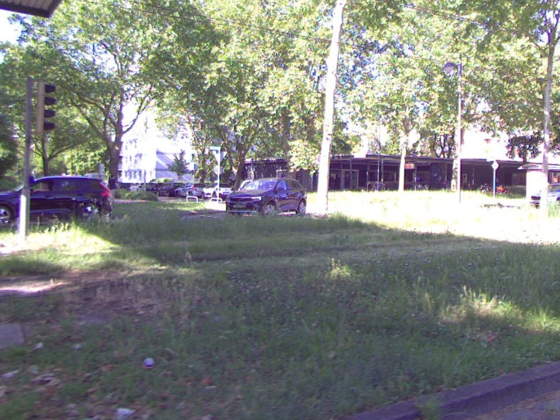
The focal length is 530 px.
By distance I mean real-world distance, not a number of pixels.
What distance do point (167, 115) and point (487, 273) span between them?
6062cm

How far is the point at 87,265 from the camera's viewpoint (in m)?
8.29

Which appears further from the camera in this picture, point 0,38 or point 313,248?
point 0,38

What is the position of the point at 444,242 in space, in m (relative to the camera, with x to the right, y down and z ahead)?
(3.46, 0.65, 11.04)

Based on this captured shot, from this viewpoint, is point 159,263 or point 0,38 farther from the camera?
point 0,38

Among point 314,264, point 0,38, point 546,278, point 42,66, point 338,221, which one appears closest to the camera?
point 546,278

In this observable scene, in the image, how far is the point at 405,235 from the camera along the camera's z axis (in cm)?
1197

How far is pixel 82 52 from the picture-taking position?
43.1 m

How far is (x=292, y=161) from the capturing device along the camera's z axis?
148 ft

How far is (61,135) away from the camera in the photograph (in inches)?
2716

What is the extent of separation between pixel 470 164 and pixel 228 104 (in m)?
32.1

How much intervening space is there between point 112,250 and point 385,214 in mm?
9191

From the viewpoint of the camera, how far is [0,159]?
136ft

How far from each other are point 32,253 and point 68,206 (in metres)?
6.41

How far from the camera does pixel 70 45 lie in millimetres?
42643

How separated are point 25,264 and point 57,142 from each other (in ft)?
220

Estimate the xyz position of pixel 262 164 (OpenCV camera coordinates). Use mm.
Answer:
(-2030, -5359, 65101)

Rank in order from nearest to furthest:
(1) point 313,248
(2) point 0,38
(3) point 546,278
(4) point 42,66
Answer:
(3) point 546,278 → (1) point 313,248 → (4) point 42,66 → (2) point 0,38

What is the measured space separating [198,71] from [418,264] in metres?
38.4

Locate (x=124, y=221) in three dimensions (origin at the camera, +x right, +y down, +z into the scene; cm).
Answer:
(-387, 27, 1354)

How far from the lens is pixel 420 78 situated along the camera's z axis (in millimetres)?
44735

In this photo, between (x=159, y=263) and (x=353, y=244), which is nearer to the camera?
(x=159, y=263)

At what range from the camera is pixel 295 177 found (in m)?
59.4
